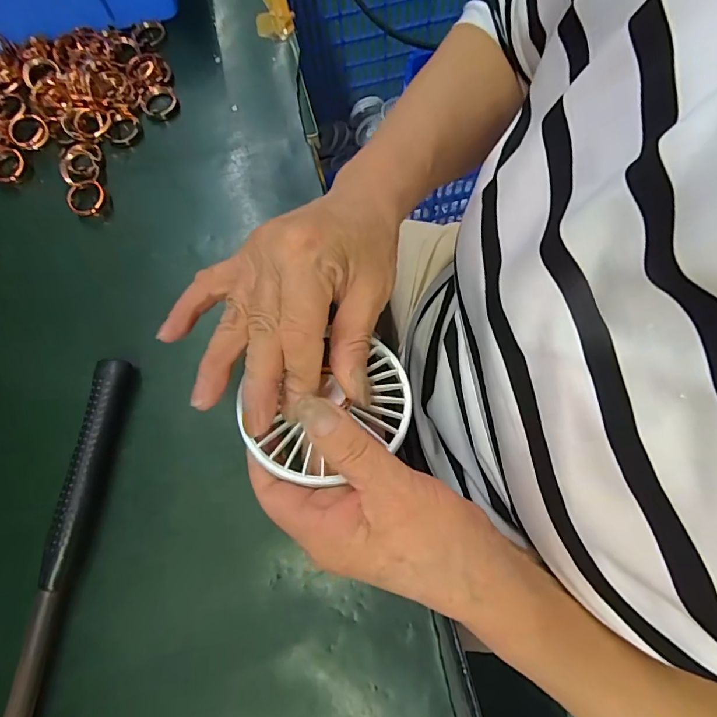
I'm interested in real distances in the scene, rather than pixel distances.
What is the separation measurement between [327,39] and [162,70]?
76.0 centimetres

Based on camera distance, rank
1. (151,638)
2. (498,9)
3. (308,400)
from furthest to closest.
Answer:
1. (498,9)
2. (151,638)
3. (308,400)

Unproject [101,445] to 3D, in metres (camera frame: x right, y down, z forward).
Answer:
(-0.158, 0.053, 0.274)

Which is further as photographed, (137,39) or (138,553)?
(137,39)

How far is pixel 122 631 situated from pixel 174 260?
23.4 centimetres

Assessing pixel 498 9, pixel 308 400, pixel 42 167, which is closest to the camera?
pixel 308 400

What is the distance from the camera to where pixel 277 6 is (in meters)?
0.37

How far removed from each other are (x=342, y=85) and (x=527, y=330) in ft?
3.49

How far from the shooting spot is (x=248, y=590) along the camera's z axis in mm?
263

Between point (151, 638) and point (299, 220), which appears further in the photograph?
point (151, 638)

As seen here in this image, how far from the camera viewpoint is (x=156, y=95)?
1.136 feet

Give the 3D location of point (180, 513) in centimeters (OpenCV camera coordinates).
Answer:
(-11.0, 9.7, 27.7)

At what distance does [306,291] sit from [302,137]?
19.5cm

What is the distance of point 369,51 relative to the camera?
3.290 ft

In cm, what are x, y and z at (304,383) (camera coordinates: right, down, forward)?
(-2.5, 1.2, 21.0)

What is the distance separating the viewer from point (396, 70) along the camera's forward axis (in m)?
1.06

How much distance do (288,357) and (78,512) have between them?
171 millimetres

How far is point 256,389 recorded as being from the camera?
7.97 inches

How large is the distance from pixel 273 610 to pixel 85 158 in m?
0.34

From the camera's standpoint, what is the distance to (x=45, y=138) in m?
0.33

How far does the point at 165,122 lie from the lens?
0.34 m

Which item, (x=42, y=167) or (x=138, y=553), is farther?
(x=42, y=167)

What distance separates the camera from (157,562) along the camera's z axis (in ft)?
0.87
